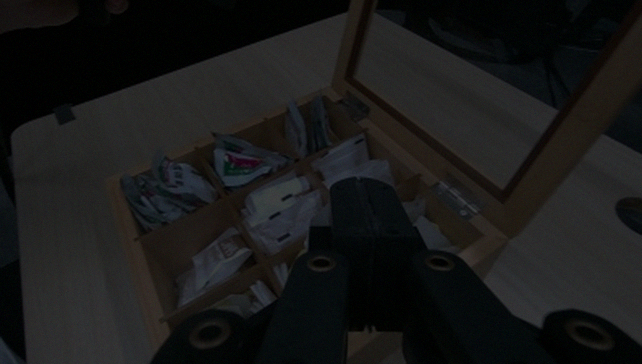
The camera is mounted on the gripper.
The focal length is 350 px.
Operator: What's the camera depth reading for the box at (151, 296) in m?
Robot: 0.226 meters, roughly.
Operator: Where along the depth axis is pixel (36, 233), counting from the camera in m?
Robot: Looks like 0.359 meters.
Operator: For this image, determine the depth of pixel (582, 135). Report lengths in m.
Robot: Its depth is about 0.192 meters.
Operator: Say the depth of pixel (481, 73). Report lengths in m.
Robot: Approximately 0.244 meters.
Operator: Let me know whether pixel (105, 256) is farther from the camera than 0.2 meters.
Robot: yes
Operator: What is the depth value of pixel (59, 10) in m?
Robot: Depth: 0.285 meters.
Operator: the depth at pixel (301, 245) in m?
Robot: It's about 0.250 meters away.
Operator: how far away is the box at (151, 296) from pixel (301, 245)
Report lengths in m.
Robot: My estimate is 0.102 meters.
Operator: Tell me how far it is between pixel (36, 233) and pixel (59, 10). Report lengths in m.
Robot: I'd say 0.219 meters.
